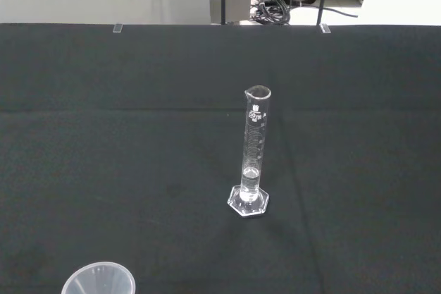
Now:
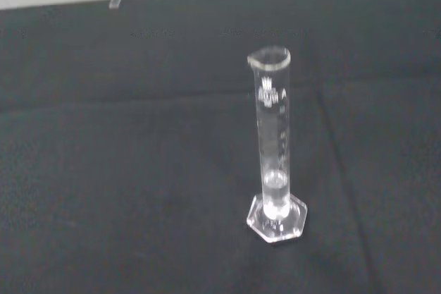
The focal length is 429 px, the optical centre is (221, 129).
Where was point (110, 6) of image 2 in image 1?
[114, 32]
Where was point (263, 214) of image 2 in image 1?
[239, 198]
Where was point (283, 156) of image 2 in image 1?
[258, 156]
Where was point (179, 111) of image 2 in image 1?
[175, 122]
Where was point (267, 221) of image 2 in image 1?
[241, 202]
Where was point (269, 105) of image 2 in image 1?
[255, 121]
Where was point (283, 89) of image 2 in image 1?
[264, 112]
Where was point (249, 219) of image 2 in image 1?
[229, 201]
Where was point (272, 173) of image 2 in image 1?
[249, 168]
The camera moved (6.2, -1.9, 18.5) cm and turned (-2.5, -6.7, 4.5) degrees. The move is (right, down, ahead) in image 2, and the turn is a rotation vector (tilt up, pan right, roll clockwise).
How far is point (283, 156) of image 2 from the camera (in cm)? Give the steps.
In image 1: (258, 156)
Lens distortion: small
Without the rotation = (258, 156) rotated by (2.5, 6.7, -4.5) degrees = (310, 133)
Disparity in x = 310 − 283 = 27 px
Pixels from centre = 310 − 221 = 89 px
Depth = (focal length × move right − pixels from centre × move ahead) ÷ disparity = (429 × 6.2 − 89 × 18.5) ÷ 27 = (2659.8 − 1646.5) ÷ 27 = 1013.3 ÷ 27 = 37.5 cm
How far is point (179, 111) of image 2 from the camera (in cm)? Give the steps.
In image 1: (175, 122)
Lens distortion: small
Without the rotation = (175, 122) rotated by (2.5, 6.7, -4.5) degrees = (224, 105)
Disparity in x = 224 − 179 = 45 px
Pixels from centre = 224 − 221 = 3 px
Depth = (focal length × move right − pixels from centre × move ahead) ÷ disparity = (429 × 6.2 − 3 × 18.5) ÷ 45 = (2659.8 − 55.5) ÷ 45 = 2604.3 ÷ 45 = 57.9 cm
